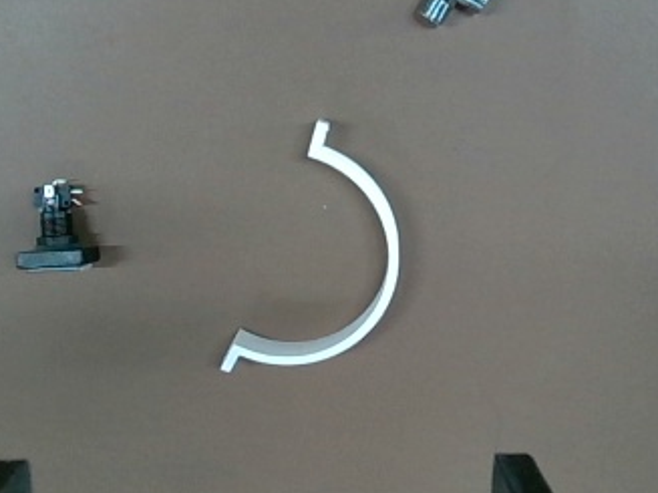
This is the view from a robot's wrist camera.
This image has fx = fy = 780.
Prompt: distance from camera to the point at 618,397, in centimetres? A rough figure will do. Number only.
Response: 58

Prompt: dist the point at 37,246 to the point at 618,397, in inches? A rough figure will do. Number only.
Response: 17

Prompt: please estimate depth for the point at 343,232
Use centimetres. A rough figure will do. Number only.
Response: 56

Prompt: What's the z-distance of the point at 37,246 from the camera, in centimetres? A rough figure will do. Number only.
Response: 56

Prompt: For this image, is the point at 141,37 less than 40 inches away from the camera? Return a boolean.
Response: true

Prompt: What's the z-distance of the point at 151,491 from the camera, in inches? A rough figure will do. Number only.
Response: 24

